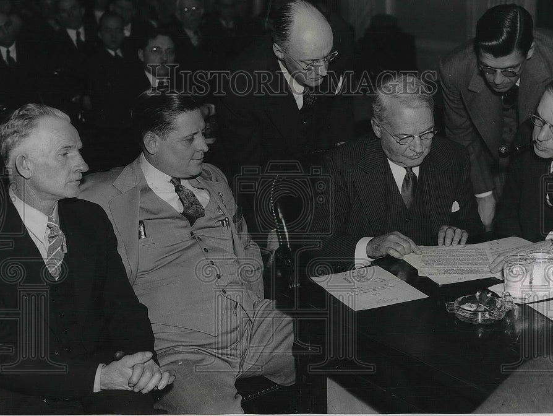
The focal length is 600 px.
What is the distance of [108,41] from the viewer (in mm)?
2416

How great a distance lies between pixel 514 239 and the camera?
2.43m

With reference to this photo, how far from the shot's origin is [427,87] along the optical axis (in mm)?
2427

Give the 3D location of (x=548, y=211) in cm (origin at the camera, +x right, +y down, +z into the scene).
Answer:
(113, 1, 245)

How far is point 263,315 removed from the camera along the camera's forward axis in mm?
2393

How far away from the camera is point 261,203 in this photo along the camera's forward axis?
2.44m

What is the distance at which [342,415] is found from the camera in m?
2.36

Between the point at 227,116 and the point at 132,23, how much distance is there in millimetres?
532

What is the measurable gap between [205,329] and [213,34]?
1.18 metres

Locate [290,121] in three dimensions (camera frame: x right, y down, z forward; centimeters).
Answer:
(6, -36, 248)

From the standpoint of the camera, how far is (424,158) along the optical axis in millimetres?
2467

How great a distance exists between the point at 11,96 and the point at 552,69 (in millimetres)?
2173

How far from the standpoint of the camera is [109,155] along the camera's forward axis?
232 centimetres

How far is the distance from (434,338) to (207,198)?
1.02 m

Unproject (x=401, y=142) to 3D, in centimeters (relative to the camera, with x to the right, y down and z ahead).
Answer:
(51, -27, 242)

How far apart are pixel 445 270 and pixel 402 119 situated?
0.63 metres

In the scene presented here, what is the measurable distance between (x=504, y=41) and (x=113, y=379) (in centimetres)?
207

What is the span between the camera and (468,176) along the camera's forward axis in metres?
2.51
